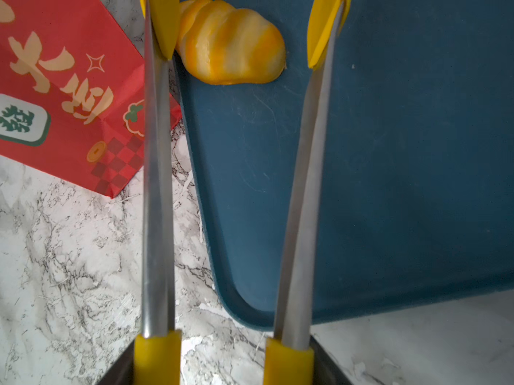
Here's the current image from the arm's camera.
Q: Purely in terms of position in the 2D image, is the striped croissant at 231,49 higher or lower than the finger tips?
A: Higher.
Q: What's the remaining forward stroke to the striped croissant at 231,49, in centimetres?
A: Roughly 15.5 centimetres.
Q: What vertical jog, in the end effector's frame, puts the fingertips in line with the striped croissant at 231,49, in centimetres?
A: Up 10.8 centimetres.
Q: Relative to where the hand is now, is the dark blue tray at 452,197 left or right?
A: Right.
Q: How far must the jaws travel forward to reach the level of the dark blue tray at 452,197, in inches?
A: Roughly 2.6 inches.
